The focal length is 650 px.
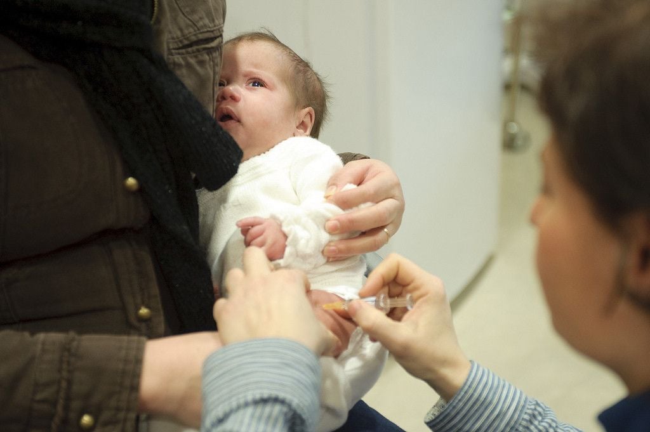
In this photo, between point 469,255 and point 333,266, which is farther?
point 469,255

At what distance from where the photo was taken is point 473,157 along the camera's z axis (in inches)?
80.7

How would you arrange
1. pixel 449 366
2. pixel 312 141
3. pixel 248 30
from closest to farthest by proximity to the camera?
pixel 449 366, pixel 312 141, pixel 248 30

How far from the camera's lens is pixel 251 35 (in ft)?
3.84

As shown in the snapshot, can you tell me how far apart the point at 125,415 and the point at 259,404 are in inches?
7.5

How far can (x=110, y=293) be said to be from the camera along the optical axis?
774mm

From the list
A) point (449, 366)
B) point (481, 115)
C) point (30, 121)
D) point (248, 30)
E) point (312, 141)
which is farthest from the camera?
point (481, 115)

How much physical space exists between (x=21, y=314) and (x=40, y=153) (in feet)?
0.63

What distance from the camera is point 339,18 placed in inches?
60.8

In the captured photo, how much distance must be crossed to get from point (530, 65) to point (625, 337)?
288 mm

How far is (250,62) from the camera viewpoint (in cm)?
111

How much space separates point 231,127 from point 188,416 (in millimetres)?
497

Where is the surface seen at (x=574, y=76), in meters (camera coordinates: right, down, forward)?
(0.21, -0.12, 0.54)

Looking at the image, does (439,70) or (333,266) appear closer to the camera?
(333,266)

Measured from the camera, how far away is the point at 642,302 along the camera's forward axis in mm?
568

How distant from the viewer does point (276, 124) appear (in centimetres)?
109

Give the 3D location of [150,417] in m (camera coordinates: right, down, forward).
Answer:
(-0.22, 0.25, 0.80)

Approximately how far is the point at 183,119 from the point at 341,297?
34 centimetres

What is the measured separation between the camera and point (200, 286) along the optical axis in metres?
0.84

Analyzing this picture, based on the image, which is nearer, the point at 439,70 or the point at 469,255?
the point at 439,70

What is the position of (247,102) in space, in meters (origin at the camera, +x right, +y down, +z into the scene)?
(-0.13, -0.19, 1.06)

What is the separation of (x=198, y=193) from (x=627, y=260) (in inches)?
25.9

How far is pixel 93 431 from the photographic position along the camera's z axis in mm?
702
